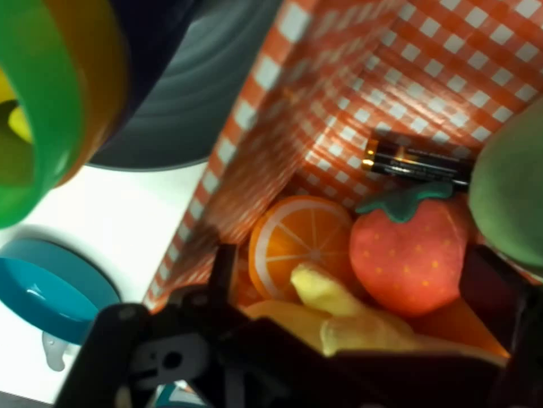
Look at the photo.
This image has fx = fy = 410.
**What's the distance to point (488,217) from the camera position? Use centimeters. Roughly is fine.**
around 14 cm

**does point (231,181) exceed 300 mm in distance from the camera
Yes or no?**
no

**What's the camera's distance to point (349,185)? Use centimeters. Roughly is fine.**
around 20 cm

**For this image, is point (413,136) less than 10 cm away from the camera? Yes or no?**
no

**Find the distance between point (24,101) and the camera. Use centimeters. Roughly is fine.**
around 8 cm

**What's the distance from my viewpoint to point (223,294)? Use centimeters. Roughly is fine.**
around 12 cm

